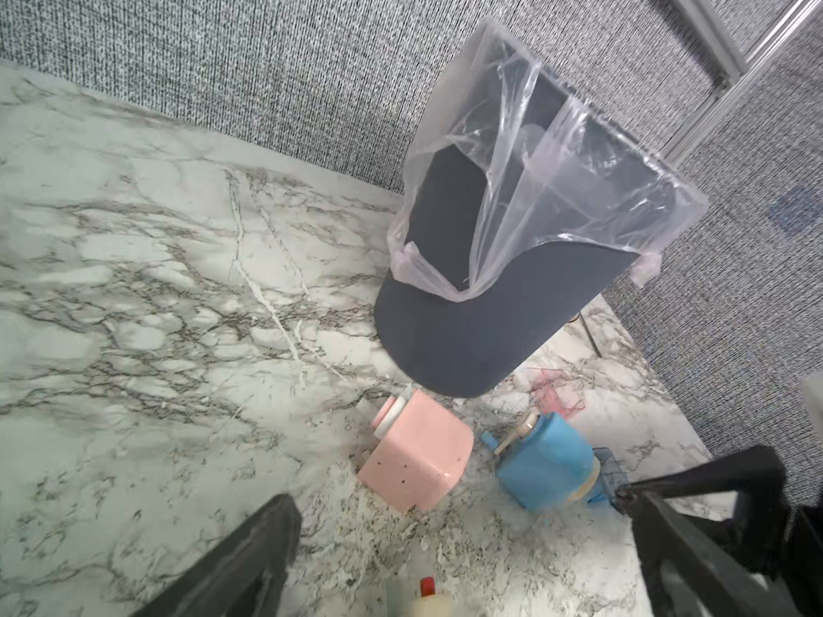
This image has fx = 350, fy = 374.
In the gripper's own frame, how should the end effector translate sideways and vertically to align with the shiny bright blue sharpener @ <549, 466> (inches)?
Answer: right by 3.2 in; down by 6.6 in
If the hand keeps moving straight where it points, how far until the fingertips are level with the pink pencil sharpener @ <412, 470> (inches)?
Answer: 4.3 in
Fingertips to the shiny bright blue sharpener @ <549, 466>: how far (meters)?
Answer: 0.246 m
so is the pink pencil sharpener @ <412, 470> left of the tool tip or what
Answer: yes
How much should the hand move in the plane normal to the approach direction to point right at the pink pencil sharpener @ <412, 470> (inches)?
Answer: left by 1.3 in; down by 4.5 in
